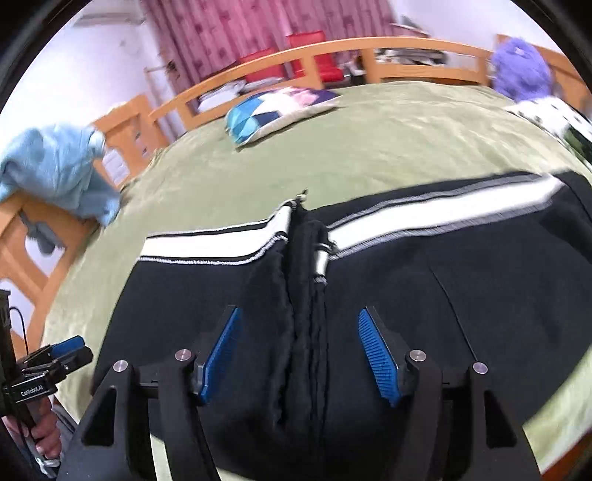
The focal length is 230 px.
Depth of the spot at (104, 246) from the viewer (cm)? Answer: 46.4 centimetres
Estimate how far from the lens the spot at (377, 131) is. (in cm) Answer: 44.0 centimetres
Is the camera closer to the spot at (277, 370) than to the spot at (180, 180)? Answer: yes
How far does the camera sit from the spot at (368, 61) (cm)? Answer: 71.5 centimetres
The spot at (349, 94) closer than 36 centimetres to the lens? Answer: no
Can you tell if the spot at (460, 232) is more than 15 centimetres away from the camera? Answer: yes
